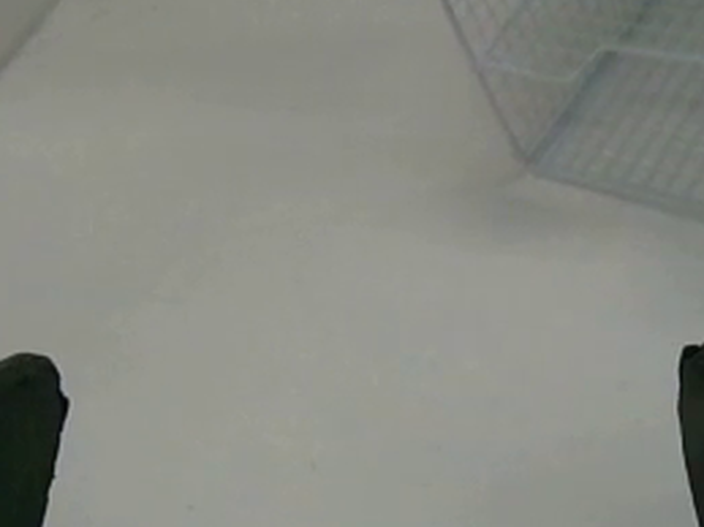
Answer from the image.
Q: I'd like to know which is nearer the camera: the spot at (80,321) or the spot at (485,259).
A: the spot at (485,259)
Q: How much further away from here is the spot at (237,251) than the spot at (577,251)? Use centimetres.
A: 12.3 centimeters
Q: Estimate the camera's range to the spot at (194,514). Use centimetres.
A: 57.2 centimeters
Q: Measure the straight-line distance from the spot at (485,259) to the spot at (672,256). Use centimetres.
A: 10.5 centimeters
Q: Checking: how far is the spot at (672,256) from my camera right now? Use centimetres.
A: 54.0 centimeters
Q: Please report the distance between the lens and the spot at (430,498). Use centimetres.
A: 51.5 centimeters
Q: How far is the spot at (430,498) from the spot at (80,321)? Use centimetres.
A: 30.7 centimeters
